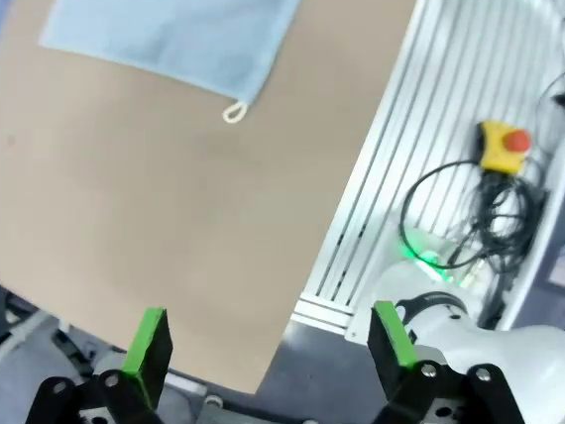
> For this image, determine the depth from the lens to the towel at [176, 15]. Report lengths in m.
Approx. 0.403 metres.
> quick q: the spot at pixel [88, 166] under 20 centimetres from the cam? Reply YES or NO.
NO.
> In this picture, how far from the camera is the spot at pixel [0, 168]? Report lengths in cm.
Approx. 44.8 centimetres.
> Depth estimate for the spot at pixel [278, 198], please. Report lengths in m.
Approx. 0.455 metres.
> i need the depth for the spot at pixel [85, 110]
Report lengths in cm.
Approx. 43.1 centimetres.
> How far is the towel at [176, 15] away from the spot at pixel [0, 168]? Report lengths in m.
Approx. 0.369 metres.
